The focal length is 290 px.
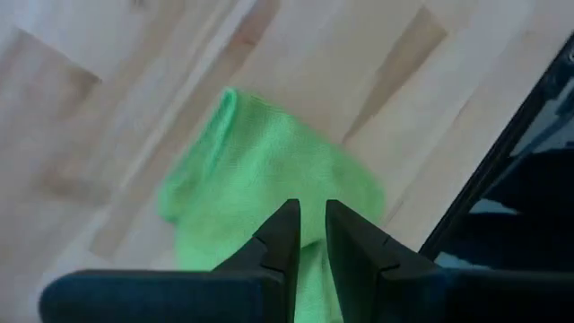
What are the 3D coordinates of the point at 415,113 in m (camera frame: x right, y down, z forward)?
(0.099, -0.039, 0.225)

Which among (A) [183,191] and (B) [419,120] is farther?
(B) [419,120]

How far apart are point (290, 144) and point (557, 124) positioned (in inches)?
9.28

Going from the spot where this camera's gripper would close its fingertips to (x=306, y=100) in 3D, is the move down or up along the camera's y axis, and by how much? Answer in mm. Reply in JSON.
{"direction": "up", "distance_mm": 63}

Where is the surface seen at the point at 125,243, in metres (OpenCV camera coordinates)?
(-0.108, 0.052, 0.189)

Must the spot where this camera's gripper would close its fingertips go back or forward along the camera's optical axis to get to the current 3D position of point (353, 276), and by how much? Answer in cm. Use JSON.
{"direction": "back", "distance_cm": 3.5}

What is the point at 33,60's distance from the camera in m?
0.156

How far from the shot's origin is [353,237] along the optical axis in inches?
2.94

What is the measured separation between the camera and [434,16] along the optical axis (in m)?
0.211

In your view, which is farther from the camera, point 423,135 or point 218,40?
point 423,135

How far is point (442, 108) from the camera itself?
23.1 cm

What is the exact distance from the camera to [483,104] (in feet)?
0.791

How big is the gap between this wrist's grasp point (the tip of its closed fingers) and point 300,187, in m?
0.072

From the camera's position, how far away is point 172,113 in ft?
0.591

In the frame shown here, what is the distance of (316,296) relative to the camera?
0.619 feet

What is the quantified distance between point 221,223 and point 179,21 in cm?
12.3

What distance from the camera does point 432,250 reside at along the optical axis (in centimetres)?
26.3

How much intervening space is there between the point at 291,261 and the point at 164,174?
0.479 feet

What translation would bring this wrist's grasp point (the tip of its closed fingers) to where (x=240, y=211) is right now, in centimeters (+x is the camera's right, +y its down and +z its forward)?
(-4.0, 1.0, 6.8)

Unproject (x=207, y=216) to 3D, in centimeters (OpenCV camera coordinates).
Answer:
(-5.1, 3.3, 18.0)

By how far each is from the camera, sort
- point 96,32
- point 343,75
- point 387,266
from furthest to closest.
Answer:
point 343,75
point 96,32
point 387,266

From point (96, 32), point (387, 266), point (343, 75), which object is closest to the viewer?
point (387, 266)

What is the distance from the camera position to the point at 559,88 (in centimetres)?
24.7

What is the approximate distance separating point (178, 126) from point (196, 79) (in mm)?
31

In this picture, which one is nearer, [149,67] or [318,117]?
[149,67]

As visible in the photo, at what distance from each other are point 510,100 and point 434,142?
0.082 m

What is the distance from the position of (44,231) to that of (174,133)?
98 mm
